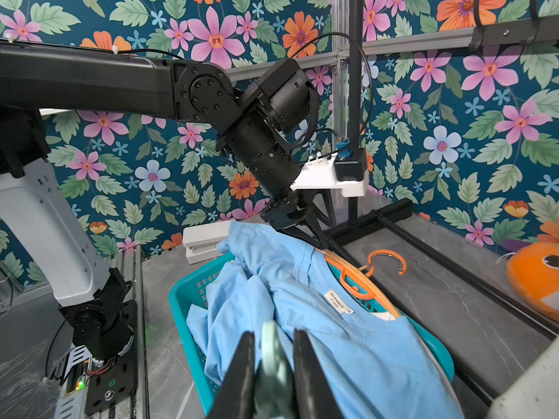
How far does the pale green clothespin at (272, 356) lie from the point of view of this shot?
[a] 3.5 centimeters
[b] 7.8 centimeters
b
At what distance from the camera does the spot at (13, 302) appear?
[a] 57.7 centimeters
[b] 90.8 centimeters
a
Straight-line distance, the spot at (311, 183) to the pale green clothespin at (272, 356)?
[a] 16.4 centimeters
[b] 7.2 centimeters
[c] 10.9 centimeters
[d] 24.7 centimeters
d
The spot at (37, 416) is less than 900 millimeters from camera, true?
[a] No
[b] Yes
b
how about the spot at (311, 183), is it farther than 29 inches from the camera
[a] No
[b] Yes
a
